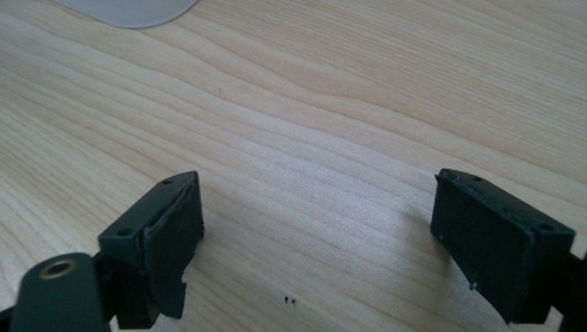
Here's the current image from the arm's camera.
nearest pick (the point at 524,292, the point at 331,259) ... point at 524,292
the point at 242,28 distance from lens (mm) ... 153
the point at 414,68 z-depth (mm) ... 139
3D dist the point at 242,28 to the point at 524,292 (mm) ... 152
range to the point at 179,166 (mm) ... 113
